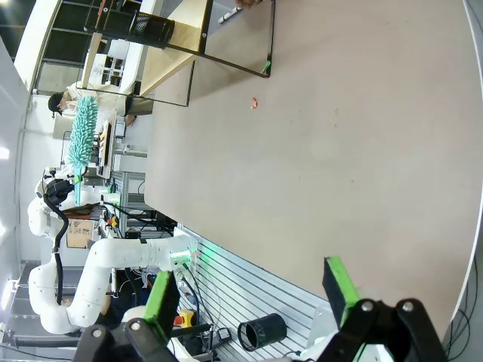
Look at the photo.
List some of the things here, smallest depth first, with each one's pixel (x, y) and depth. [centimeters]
- black mesh pen holder: [151, 29], 53.0 cm
- black cylinder: [259, 332], 59.7 cm
- black cylinder: [195, 329], 70.0 cm

